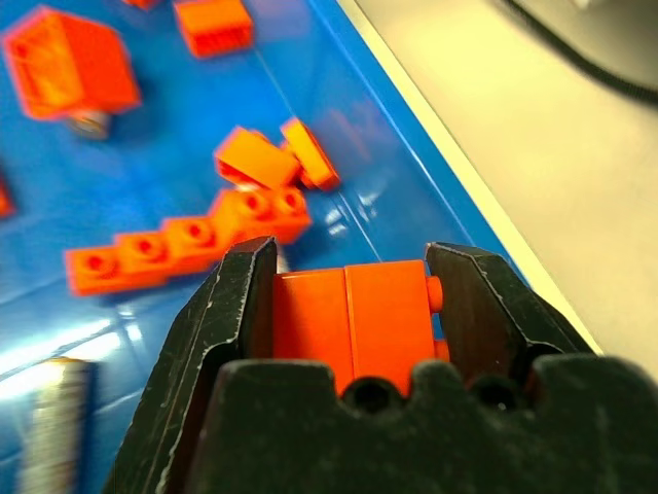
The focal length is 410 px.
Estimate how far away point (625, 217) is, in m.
0.20
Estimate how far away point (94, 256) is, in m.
0.14
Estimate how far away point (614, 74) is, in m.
0.23
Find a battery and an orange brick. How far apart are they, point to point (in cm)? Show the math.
Battery: at (53, 443), depth ≈ 12.9 cm
Orange brick: at (248, 159), depth ≈ 16.8 cm
Gap across the image ≈ 11.5 cm
Depth gap = 16.8 − 12.9 = 3.9 cm
Total distance = √(gap across the image² + depth gap²) = √(11.5² + 3.9²) = 12.1 cm
